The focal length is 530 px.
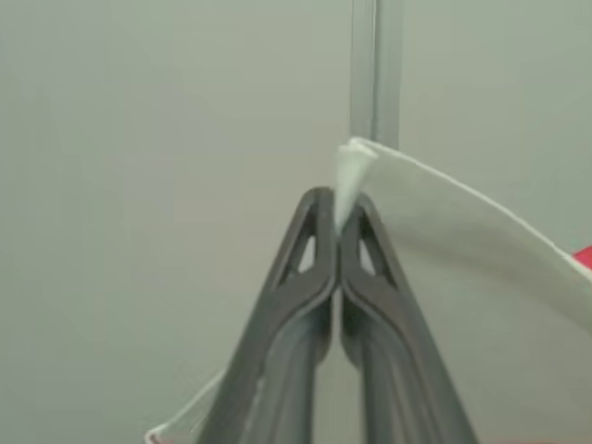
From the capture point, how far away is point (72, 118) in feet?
1.86

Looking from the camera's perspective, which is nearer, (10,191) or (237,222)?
(10,191)

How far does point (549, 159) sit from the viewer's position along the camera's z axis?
2.055ft

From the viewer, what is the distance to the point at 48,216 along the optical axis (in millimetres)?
568

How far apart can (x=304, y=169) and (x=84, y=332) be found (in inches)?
11.86

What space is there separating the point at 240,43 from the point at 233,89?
0.169 feet

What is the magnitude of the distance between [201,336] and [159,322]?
5.1 cm

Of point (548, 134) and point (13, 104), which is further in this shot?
point (548, 134)

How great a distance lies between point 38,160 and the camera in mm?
560

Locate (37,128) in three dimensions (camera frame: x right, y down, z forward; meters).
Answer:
(-0.272, -0.100, 0.557)

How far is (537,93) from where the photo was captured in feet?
2.00

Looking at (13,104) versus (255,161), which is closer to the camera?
(13,104)

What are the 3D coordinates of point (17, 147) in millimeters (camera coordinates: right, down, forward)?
(-290, -79, 552)

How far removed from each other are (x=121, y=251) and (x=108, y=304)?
5.9 centimetres

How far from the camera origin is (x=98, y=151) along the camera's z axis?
1.894ft

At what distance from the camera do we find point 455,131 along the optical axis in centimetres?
58.7

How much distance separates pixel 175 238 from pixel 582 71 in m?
0.53

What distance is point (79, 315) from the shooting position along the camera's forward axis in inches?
23.10

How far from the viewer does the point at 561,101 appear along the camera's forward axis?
0.62 metres

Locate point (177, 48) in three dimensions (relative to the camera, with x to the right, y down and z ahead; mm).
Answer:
(-121, -178, 531)

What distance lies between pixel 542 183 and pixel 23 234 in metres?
0.59
